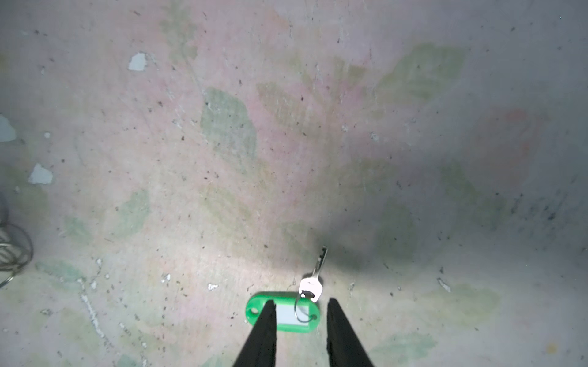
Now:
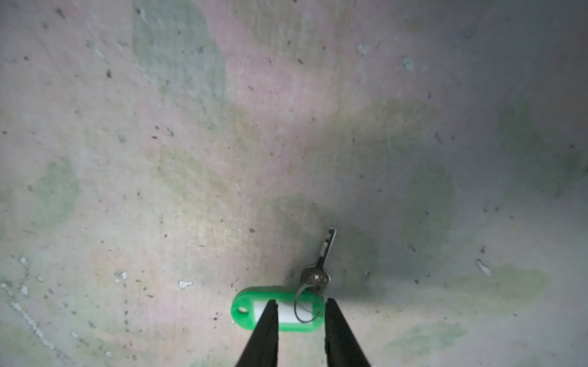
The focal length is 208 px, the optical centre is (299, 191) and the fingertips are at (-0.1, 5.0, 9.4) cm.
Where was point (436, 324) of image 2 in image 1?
[411, 334]
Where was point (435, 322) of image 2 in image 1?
[409, 332]
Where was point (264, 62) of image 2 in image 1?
[281, 134]
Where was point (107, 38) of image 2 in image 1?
[185, 118]
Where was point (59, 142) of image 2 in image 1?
[143, 179]
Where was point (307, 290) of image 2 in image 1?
[305, 296]
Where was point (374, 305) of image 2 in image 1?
[358, 313]
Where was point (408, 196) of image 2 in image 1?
[380, 225]
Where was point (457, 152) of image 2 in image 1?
[414, 195]
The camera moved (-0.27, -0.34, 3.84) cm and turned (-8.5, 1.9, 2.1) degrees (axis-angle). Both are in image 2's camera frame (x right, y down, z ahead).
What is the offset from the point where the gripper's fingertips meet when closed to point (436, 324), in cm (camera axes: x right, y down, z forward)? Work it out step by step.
In image 1: (411, 334)
Lens distortion: small
Corrected for the turn = (411, 334) rotated by (8.5, -1.9, -2.1) degrees = (398, 287)
Parallax in x = 398 - 436 = -38 px
Pixels from centre = 398 - 299 = 99 px
Depth = (focal length * move right - pixels from centre * move ahead) / parallax = (208 * (-0.27) - 99 * 3.84) / (-38) = (-56.16 - 380.16) / (-38) = -436.32 / (-38) = 11.5 cm
Right of the camera ~ 7.6 cm
Down from the camera ~ 6.9 cm
Offset = (right, down, depth) - fingertips = (7.6, 6.9, 11.5) - (-0.1, 5.0, 9.4) = (7.7, 1.9, 2.1) cm
Is that point where the fingertips would close? no
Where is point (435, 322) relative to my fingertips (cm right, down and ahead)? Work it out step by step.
In image 1: (409, 332)
Lens distortion: small
Corrected for the turn = (409, 332) rotated by (8.5, -1.9, -2.1) degrees = (396, 286)
Parallax in x = 396 - 435 = -39 px
Pixels from centre = 396 - 299 = 97 px
Depth = (focal length * move right - pixels from centre * move ahead) / parallax = (208 * (-0.27) - 97 * 3.84) / (-39) = (-56.16 - 372.48) / (-39) = -428.64 / (-39) = 11.0 cm
Right of the camera ~ 7.2 cm
Down from the camera ~ 6.5 cm
Offset = (right, down, depth) - fingertips = (7.2, 6.5, 11.0) - (-0.1, 5.0, 9.4) = (7.3, 1.5, 1.6) cm
Is that point where the fingertips would close? no
